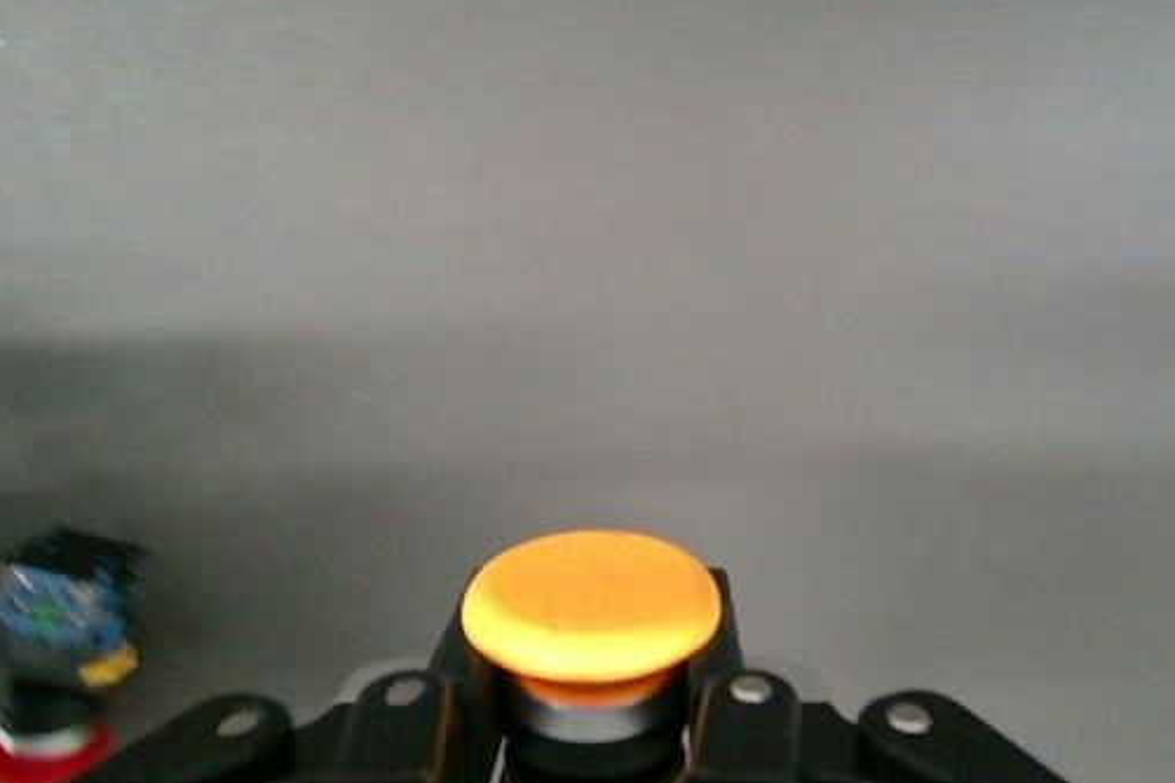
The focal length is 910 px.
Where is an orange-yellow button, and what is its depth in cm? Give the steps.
Position in the image: (578, 606)
Endpoints: (463, 607), (721, 607)
Size in the image = 721 − 463 = 258 px
Real size ≈ 4.0 cm
Depth = focal length × real size ÷ size in the image = 910 × 4.0 ÷ 258 = 14.1 cm
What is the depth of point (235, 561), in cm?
31.6
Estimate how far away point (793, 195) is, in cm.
28.4
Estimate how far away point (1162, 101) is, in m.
0.273
